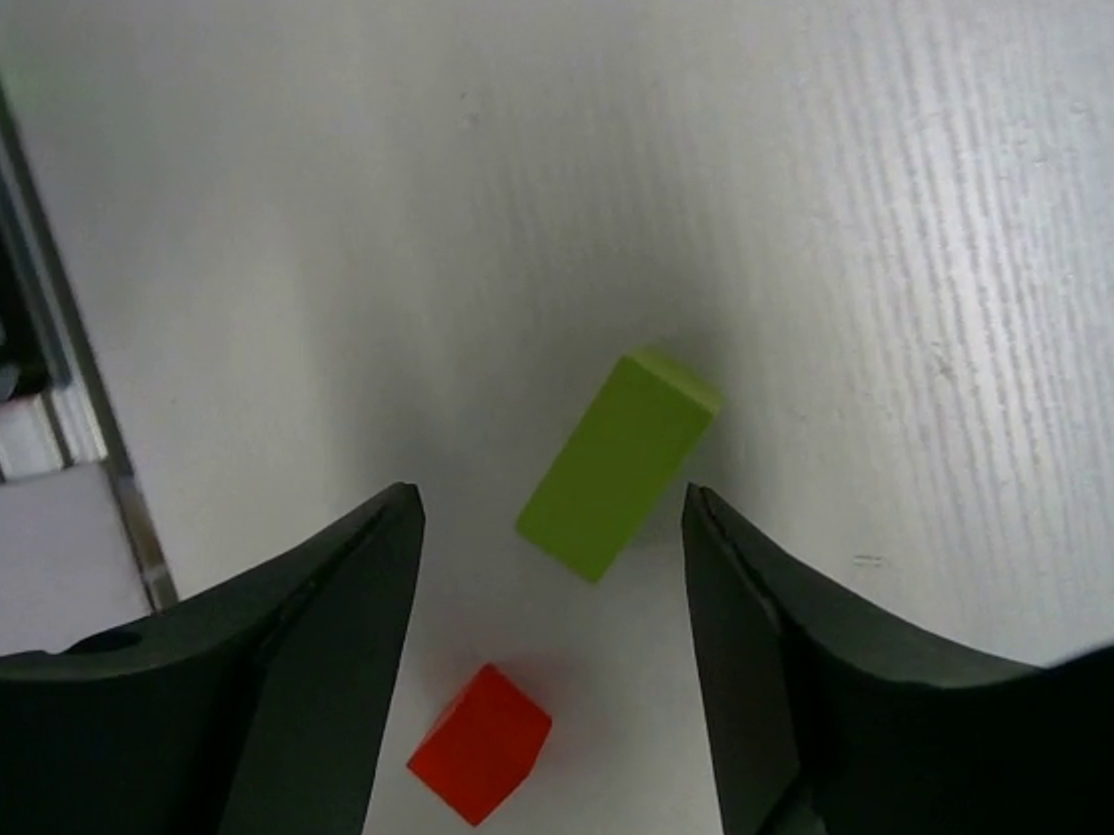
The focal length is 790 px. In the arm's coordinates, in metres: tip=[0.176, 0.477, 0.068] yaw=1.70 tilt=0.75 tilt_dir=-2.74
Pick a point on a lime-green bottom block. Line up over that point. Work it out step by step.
Lime-green bottom block: pixel (653, 408)
Spot straight below the gripper: (591, 468)
Error right in the picture ≈ 0.014 m
Error up in the picture ≈ 0.014 m
Picture right, in the arm's axes = (cos(yaw), sin(yaw)) = (cos(1.70), sin(1.70)) = (-0.129, 0.992)
Picture up, in the arm's axes = (-sin(yaw), cos(yaw)) = (-0.992, -0.129)
Move = error right × picture right + error up × picture up = 0.014 × (-0.129, 0.992) + 0.014 × (-0.992, -0.129) = (-0.016, 0.012) m
Goal = tip + move = (0.176, 0.477) + (-0.016, 0.012) = (0.160, 0.489) m
Length of the move = √((-0.016)² + 0.012²) = 0.02000 m
Lined up before moving (within 0.02 m)? 0.02000 ≥ 0.02, so no
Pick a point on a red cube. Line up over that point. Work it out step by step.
Red cube: pixel (474, 757)
Spot straight below the gripper: (591, 468)
Error right in the picture ≈ -0.031 m
Error up in the picture ≈ -0.080 m
Picture right, in the arm's axes = (cos(yaw), sin(yaw)) = (cos(1.70), sin(1.70)) = (-0.129, 0.992)
Picture up, in the arm's axes = (-sin(yaw), cos(yaw)) = (-0.992, -0.129)
Move = error right × picture right + error up × picture up = -0.031 × (-0.129, 0.992) + (-0.080) × (-0.992, -0.129) = (0.083, -0.020) m
Goal = tip + move = (0.176, 0.477) + (0.083, -0.020) = (0.259, 0.457) m
Length of the move = √(0.083² + (-0.020)²) = 0.085 m
Lined up before moving (within 0.02 m)? 0.085 ≥ 0.02, so no
